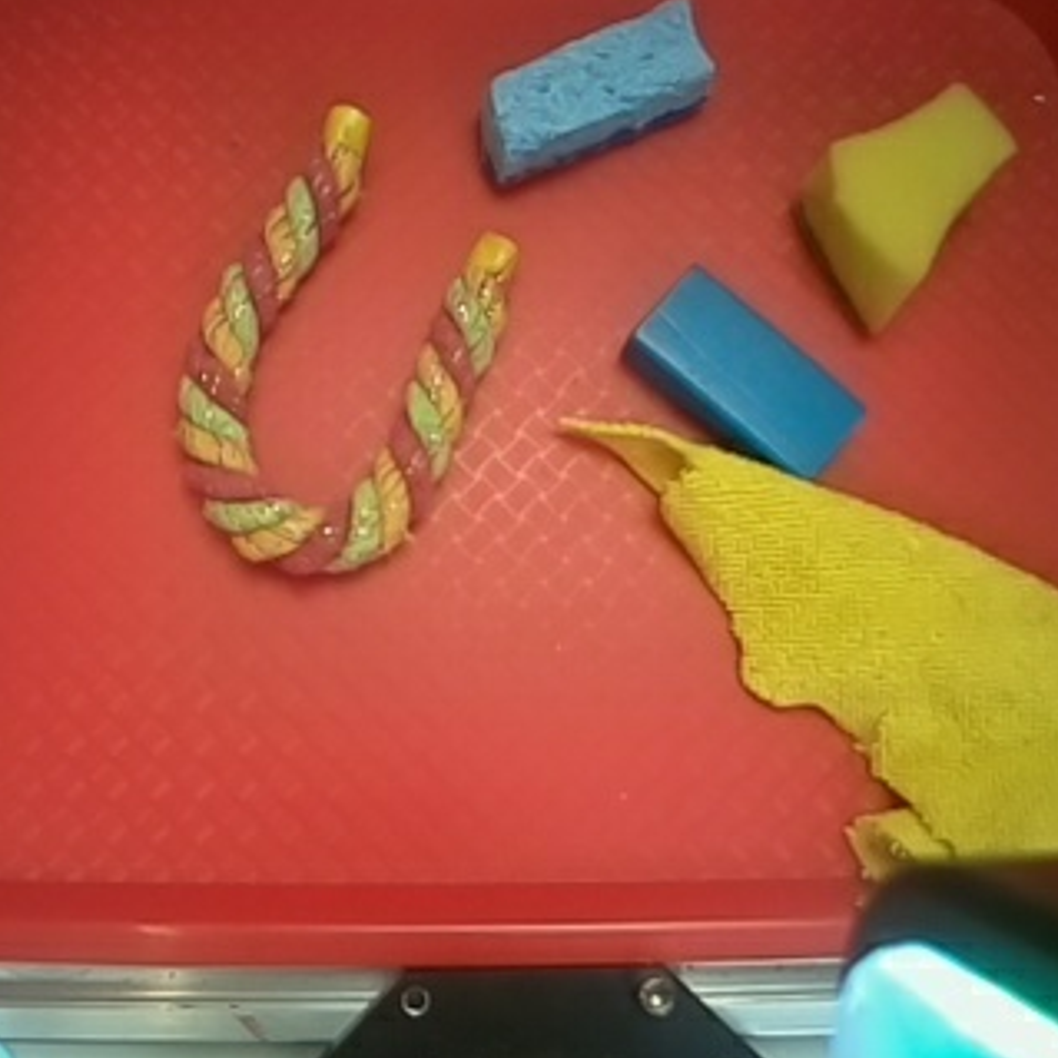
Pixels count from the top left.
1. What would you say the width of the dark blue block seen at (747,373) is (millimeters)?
It measures about 33 millimeters.
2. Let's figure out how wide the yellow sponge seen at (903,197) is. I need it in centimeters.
I'd say 3.7 centimeters.
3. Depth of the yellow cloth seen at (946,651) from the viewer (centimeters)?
About 27.3 centimeters from the camera.
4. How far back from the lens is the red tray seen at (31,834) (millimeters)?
276 millimeters from the camera.
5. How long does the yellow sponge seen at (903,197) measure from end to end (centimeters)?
About 6.2 centimeters.
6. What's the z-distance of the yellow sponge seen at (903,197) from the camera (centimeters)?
About 27.9 centimeters.
